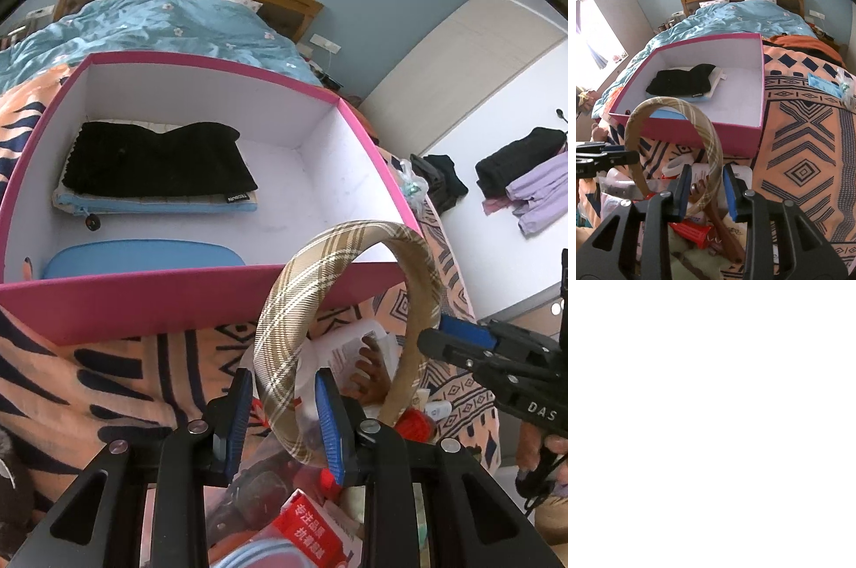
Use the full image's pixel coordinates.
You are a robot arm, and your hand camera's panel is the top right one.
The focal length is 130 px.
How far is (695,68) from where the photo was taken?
29.5 cm

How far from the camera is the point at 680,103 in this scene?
0.11 m

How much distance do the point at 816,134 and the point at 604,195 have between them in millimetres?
438

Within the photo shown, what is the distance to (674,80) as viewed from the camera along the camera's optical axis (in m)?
0.31

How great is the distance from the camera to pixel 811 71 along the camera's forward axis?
0.27m

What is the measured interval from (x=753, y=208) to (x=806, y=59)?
0.47m

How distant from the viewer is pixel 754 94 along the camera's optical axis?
0.27m

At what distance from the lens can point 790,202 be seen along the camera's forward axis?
6.7cm

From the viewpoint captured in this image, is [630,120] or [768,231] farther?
[630,120]

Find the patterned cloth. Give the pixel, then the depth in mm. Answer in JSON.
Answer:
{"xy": [808, 151], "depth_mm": 196}

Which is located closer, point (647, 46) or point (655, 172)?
point (655, 172)

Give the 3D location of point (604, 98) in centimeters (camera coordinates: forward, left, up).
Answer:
(75.8, 91.3, 34.0)

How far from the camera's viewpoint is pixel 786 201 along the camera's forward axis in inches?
2.71

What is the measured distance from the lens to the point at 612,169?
223 mm

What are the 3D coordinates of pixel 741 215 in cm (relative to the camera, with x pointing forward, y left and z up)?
(6.6, -1.5, -4.3)

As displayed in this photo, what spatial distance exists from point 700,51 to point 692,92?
13.2 cm

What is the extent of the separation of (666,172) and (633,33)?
9.081 ft

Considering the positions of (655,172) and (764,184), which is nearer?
(764,184)
